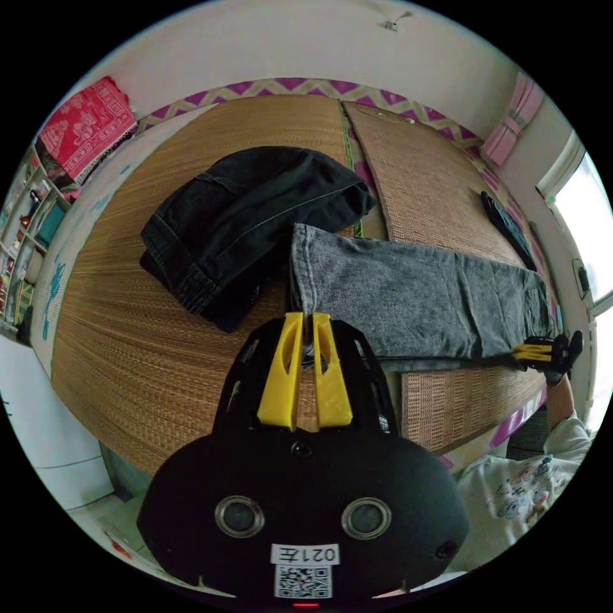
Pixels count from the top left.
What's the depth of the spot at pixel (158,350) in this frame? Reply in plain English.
About 25.6 centimetres.
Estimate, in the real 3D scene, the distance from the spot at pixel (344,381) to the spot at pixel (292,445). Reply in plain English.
That's roughly 3.7 centimetres.
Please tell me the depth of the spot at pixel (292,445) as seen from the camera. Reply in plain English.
I'd estimate 4.8 centimetres.
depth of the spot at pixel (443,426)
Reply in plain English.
Somewhere near 26.6 centimetres.
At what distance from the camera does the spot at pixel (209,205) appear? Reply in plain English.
It's roughly 24.5 centimetres from the lens.
